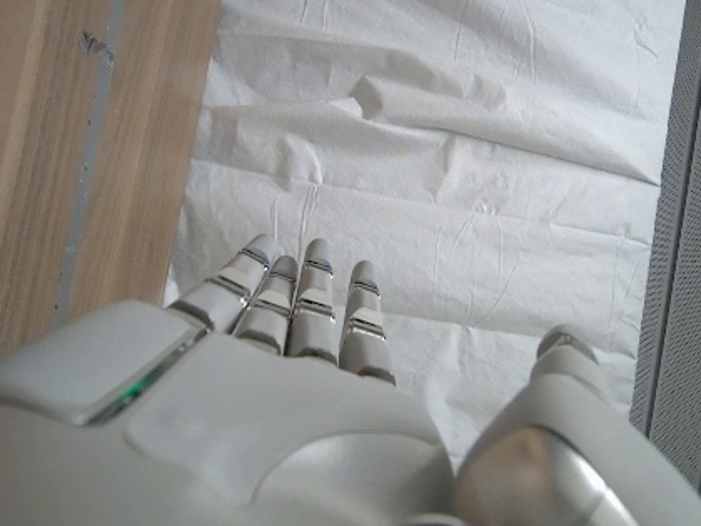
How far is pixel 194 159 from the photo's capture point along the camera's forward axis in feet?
1.857

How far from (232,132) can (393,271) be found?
12.39 inches

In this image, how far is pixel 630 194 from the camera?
0.673 meters

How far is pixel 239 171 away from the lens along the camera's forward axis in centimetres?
57.3

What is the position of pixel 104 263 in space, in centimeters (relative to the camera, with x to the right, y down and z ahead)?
(-23.2, 0.0, 36.7)

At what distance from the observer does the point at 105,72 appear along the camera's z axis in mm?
311

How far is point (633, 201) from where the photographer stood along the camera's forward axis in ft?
2.212

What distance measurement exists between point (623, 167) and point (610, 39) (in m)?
0.216

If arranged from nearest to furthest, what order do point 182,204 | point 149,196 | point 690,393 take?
1. point 149,196
2. point 182,204
3. point 690,393

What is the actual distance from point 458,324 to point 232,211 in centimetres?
40.1

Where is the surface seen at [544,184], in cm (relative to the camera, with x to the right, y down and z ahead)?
(35.2, -13.1, 64.7)

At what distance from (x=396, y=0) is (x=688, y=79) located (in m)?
1.383

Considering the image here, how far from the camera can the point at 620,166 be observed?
665mm

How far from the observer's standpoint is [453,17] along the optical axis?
0.609 m

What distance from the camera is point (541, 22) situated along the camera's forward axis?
62.2 cm

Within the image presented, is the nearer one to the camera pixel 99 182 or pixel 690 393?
pixel 99 182

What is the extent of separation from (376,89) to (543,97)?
0.981 feet

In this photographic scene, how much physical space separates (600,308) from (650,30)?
0.495 metres

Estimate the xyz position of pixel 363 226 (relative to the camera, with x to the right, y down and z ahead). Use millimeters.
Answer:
(22, -55, 597)

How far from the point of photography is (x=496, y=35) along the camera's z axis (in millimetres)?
616

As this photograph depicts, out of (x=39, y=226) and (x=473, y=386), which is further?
(x=473, y=386)

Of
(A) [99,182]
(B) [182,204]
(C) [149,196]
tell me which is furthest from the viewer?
(B) [182,204]

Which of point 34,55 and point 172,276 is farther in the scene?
point 172,276
